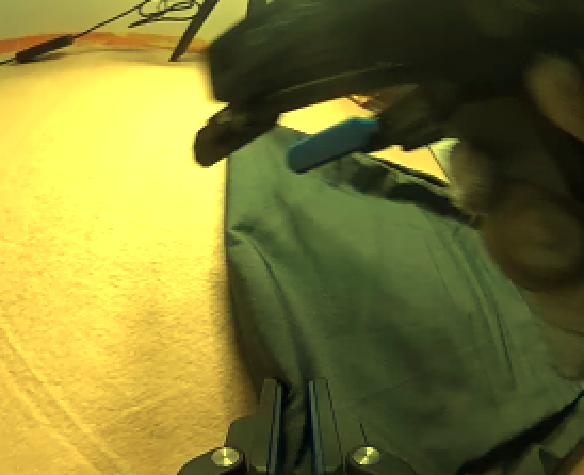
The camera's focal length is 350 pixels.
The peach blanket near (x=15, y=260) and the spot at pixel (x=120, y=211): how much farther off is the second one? 45 mm
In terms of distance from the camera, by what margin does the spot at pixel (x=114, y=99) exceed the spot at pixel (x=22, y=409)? 175 mm
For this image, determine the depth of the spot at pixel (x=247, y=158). 232 mm
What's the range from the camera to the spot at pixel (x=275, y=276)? 156 mm
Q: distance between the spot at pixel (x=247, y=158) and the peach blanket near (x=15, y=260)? 156 mm
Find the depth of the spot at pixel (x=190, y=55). 400 mm
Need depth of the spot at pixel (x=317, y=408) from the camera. 91 mm
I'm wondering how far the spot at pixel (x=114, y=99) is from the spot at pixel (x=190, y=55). 171 mm
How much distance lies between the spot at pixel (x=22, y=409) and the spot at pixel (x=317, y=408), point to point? 118 mm
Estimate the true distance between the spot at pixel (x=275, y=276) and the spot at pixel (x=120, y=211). 101 mm
